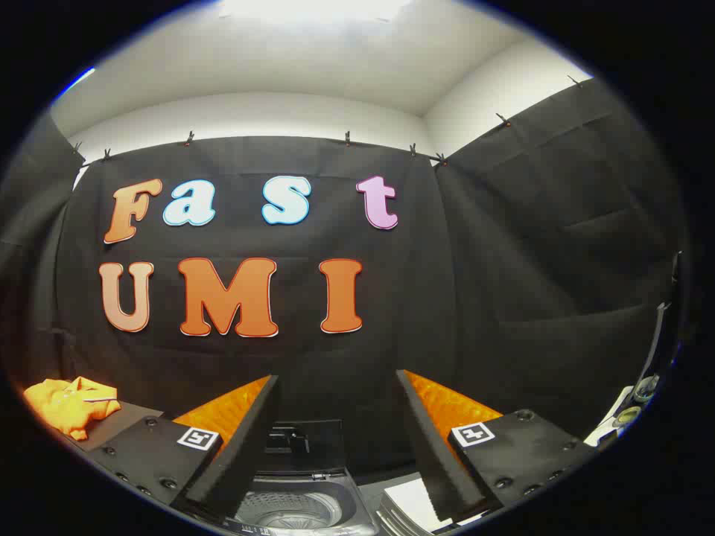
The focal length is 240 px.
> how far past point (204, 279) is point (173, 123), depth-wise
17.7 in
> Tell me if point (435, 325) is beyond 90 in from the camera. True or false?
false
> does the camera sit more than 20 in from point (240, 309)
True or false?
true
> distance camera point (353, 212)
39.6 in
